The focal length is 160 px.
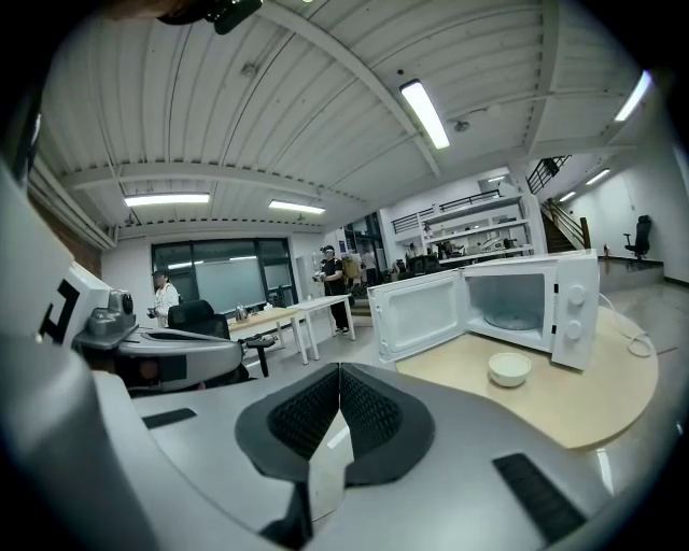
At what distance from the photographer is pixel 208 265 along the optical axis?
3059 mm

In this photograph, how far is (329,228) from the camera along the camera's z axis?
189.29 inches

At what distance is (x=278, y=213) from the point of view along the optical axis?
355.6cm

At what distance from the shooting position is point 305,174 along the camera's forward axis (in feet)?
7.93

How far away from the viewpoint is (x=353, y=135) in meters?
1.70

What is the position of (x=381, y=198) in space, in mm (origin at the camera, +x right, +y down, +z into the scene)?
(1004, -2057, 3665)

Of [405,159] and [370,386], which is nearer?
[370,386]

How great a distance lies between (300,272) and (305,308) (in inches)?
95.75

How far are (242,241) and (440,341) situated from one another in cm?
440.7

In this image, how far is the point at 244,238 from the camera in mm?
3712

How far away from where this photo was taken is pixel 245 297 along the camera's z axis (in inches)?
142.25

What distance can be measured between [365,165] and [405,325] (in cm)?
287.4

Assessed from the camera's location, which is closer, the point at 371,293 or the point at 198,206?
the point at 371,293

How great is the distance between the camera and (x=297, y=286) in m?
4.49

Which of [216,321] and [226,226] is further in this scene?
[226,226]

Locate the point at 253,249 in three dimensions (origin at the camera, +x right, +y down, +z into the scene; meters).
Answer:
(-2.222, -0.864, 3.860)

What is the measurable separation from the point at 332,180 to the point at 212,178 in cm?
196.1
